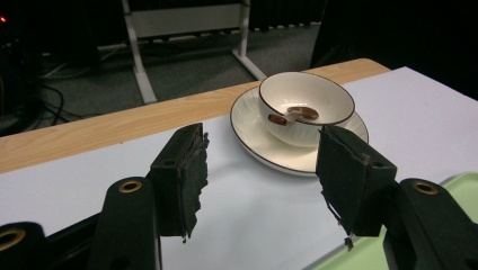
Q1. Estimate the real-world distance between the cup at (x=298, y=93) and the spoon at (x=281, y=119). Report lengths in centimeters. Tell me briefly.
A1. distance from the cup at (x=298, y=93) to the spoon at (x=281, y=119) is roughly 9.4 centimeters

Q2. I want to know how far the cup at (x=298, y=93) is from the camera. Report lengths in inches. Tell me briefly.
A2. The depth of the cup at (x=298, y=93) is 13.3 inches.

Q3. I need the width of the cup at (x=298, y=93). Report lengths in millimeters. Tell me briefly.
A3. The breadth of the cup at (x=298, y=93) is about 109 millimeters.

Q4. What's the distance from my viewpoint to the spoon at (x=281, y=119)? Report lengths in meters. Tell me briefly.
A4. The estimated depth of the spoon at (x=281, y=119) from the camera is 0.261 meters.

